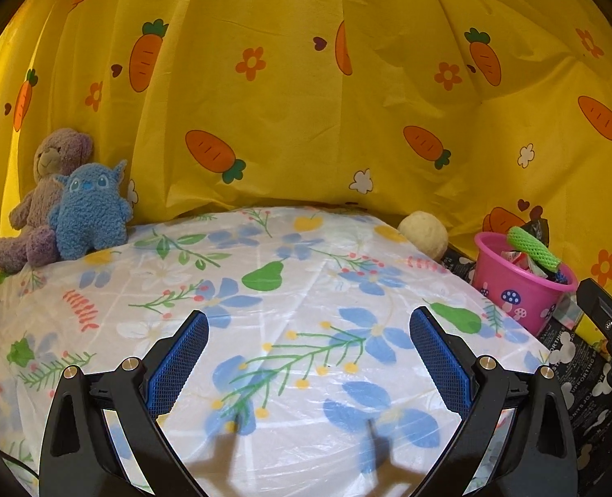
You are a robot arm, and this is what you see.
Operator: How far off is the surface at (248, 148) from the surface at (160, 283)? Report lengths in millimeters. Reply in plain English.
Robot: 354mm or so.
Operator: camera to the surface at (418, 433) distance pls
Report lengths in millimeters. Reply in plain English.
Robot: Close to 153mm.
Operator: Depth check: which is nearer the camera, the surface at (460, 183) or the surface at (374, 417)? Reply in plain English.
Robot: Looks like the surface at (374, 417).
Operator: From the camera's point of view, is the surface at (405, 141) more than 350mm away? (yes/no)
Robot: Yes.
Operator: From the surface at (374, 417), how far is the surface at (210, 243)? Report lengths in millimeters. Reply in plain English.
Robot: approx 395mm
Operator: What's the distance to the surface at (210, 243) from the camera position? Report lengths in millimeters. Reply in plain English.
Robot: 447mm, roughly.
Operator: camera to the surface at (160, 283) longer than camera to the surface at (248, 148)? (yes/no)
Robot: No.
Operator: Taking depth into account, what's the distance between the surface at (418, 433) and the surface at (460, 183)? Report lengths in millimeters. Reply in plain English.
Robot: approx 704mm
